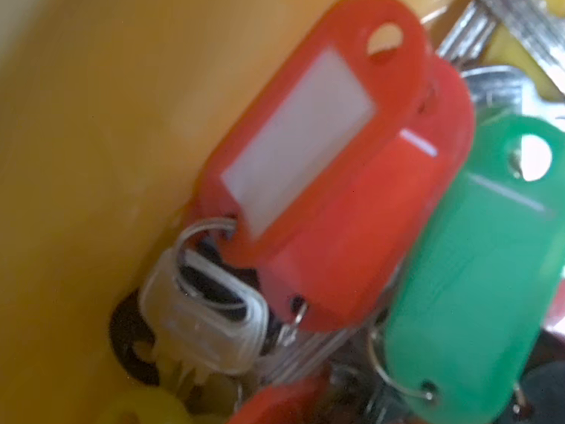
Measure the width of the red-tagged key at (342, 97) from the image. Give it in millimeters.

About 22 mm, judging by the image.

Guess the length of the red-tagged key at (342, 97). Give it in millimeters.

I make the red-tagged key at (342, 97) about 44 mm.

